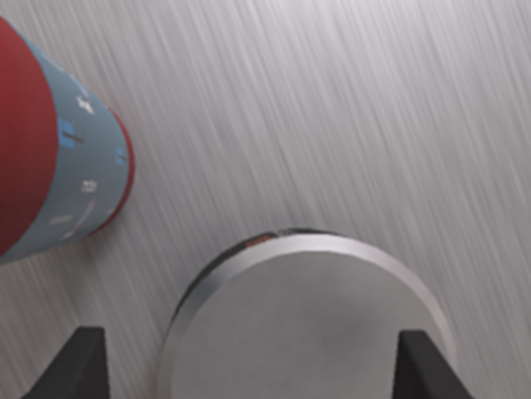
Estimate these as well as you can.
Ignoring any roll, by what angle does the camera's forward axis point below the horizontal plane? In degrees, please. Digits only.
85
